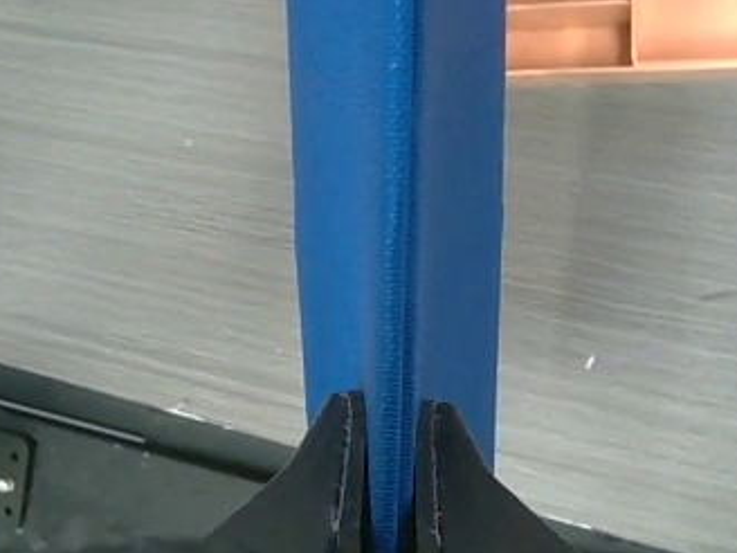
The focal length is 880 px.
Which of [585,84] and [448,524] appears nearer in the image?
[448,524]

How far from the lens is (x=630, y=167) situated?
19.24 inches

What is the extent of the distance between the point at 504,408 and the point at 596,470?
64mm

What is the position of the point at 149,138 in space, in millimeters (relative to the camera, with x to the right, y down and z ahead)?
(-142, -89, 582)

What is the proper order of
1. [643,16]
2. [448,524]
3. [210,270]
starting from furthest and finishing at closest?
1. [210,270]
2. [643,16]
3. [448,524]

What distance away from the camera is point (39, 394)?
24.43 inches

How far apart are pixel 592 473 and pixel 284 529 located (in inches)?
17.71

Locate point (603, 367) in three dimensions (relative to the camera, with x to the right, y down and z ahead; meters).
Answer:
(0.135, 0.052, 0.499)

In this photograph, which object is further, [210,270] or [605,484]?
[210,270]

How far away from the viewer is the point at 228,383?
0.574m

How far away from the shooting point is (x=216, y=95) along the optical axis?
56.5 centimetres

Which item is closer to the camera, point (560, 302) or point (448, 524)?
point (448, 524)

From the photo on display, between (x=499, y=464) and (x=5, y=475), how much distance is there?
345 millimetres

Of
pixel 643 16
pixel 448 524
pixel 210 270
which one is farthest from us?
pixel 210 270

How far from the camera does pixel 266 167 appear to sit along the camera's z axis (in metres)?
0.557

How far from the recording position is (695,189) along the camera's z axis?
0.478 meters

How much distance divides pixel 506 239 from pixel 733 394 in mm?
154

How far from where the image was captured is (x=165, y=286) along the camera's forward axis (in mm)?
584

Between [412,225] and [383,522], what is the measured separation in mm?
35

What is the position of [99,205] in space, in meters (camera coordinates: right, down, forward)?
(-0.178, -0.047, 0.596)

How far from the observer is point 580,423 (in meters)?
0.505

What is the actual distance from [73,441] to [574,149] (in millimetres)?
385

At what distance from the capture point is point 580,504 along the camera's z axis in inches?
19.96
